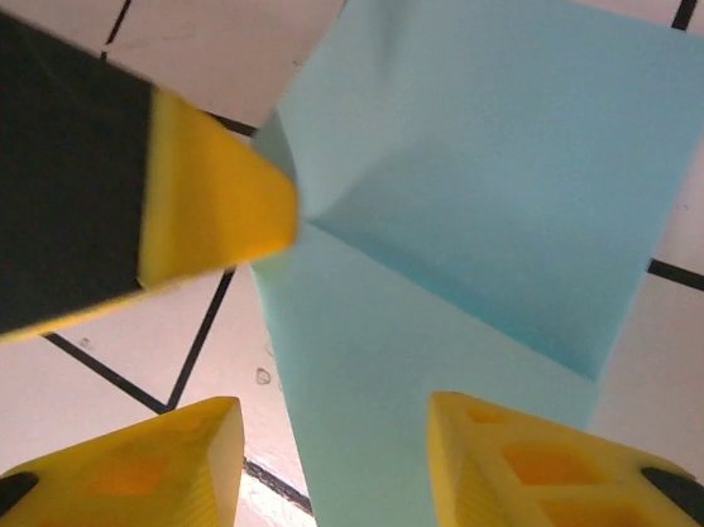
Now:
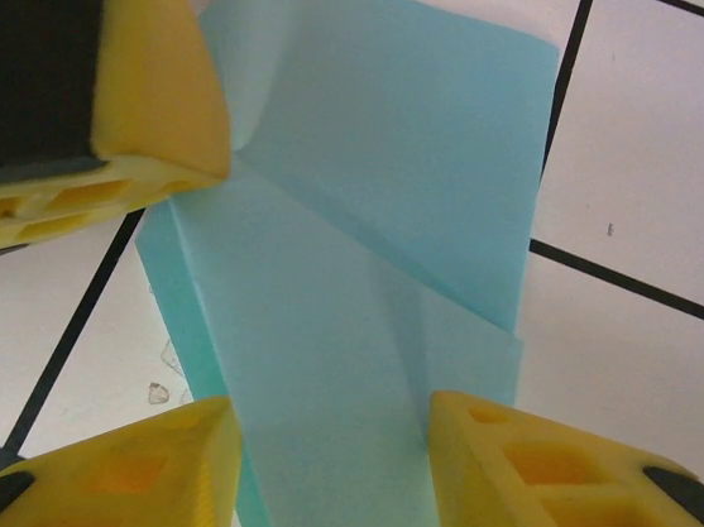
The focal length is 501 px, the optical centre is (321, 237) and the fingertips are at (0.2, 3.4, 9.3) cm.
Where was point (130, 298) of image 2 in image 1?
[243, 302]
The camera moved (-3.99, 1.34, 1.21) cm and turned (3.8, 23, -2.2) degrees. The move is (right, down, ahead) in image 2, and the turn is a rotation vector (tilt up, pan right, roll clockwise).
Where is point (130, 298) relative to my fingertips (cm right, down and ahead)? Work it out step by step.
In image 1: (243, 302)
Lens distortion: small
With the camera's turn undone = (243, 302) rotated by (-3.8, -23, 2.2) degrees = (3, 342)
Shift in x = 3 - 130 = -127 px
Pixels from centre = 3 - 321 = -318 px
Depth = (focal length × move right - pixels from centre × move ahead) / shift = (501 × (-3.99) - (-318) × 1.21) / (-127) = (-1998.99 - (-384.78)) / (-127) = -1614.21 / (-127) = 12.7 cm
Right of the camera = (x - centre x) × depth / focal length = (130 - 321) × 12.7 / 501 = -4.8 cm
Down from the camera = (y - centre y) × depth / focal length = (298 - 237) × 12.7 / 501 = 1.5 cm
From the fingertips = (right, down, depth) - fingertips = (-4.8, 1.5, 12.7) - (0.2, 3.4, 9.3) = (-5.0, -1.9, 3.4) cm
Between the fingers? no
